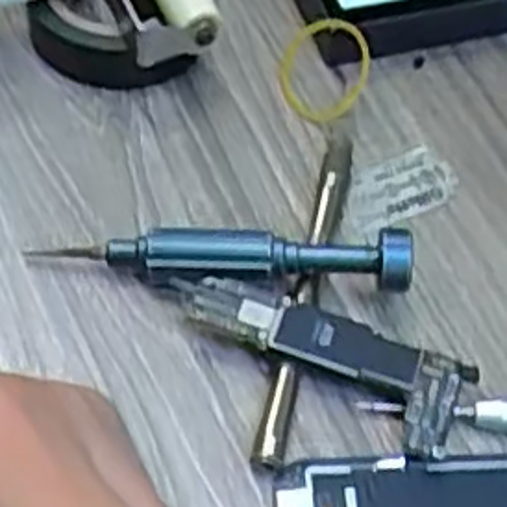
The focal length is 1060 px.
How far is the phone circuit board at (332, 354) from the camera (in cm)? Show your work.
Edge pixels: (171, 284), (460, 395)
True size across the line of sight ≈ 8.1 cm
Size in the image = sqrt((460 - 171)^2 + (395 - 284)^2) = 310 px
Distance = focal length * true size / size in the image = 1060 * 8.1 / 310 = 27.7 cm
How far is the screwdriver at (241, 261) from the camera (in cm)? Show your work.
Edge pixels: (23, 254), (414, 254)
True size across the line of sight ≈ 10.7 cm
Size in the image = 414 - 23 = 391 px
Distance = focal length * true size / size in the image = 1060 * 10.7 / 391 = 29.0 cm
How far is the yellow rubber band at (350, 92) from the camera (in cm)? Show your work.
Edge pixels: (322, 18), (322, 127)
True size across the line of sight ≈ 3.4 cm
Size in the image = 127 - 18 = 109 px
Distance = focal length * true size / size in the image = 1060 * 3.4 / 109 = 33.1 cm
